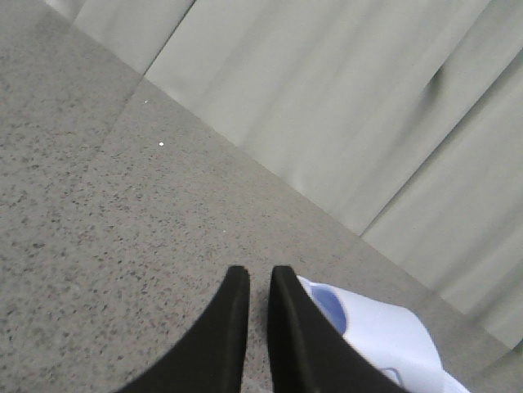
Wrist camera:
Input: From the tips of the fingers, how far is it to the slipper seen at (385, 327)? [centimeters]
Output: 22 centimeters
